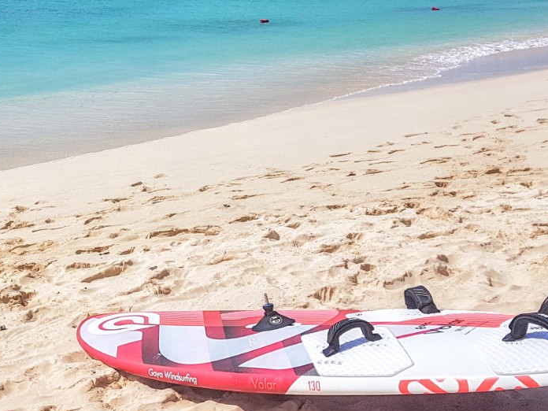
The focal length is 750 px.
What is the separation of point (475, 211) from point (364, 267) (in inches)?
53.4

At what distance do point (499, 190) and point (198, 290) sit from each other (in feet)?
9.53

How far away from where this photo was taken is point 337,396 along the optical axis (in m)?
3.73

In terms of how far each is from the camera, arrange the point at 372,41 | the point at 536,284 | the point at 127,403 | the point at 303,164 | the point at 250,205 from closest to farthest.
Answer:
the point at 127,403, the point at 536,284, the point at 250,205, the point at 303,164, the point at 372,41

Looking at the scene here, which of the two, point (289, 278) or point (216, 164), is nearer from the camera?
point (289, 278)

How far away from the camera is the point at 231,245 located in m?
5.41

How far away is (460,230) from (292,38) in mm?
15898

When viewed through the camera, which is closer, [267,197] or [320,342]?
[320,342]

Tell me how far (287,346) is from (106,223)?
2.76 meters

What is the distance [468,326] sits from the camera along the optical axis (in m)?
3.74

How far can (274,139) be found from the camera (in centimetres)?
914

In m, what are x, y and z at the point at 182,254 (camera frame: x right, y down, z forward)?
(-0.64, 0.34, 5.26)

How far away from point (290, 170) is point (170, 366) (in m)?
4.12

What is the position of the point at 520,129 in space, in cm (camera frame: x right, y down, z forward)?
(269, -88, 896)

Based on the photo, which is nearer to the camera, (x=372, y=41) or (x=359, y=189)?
(x=359, y=189)

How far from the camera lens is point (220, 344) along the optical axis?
151 inches

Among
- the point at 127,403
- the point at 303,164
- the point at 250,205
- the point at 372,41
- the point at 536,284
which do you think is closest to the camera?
the point at 127,403

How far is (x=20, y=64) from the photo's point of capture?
16377 mm

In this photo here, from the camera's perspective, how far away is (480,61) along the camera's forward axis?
1640 cm

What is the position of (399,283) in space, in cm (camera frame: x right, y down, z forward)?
(72, 45, 475)

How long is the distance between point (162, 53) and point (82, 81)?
13.3ft

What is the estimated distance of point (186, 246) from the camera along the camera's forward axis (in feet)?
17.8

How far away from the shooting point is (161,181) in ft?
23.9
